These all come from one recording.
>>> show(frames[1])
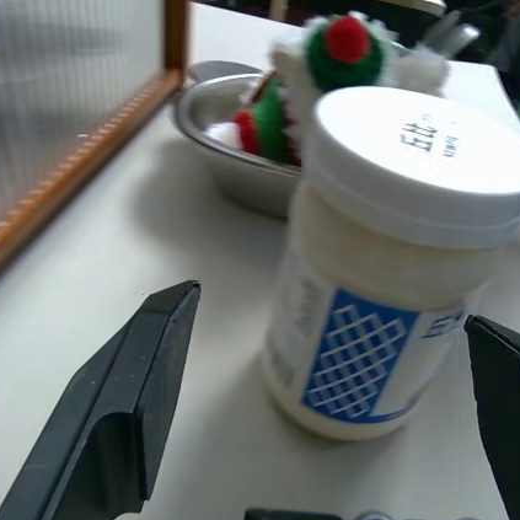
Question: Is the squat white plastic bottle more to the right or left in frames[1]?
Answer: Right

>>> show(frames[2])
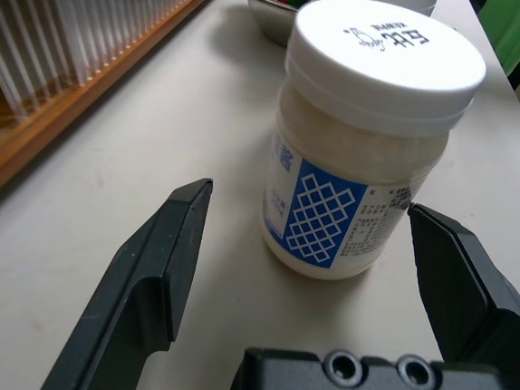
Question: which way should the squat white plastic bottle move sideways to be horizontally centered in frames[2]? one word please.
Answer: Left

